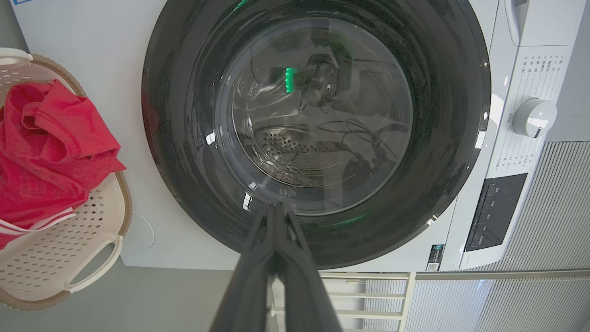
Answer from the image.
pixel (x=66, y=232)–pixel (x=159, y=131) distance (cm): 23.3
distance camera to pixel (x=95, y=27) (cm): 31.5
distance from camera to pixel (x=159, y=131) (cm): 33.8
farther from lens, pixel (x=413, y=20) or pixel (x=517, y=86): pixel (x=517, y=86)
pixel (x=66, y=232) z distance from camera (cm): 36.7
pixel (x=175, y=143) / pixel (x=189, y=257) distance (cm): 26.5
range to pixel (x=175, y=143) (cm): 34.6
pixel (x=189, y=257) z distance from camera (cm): 49.0
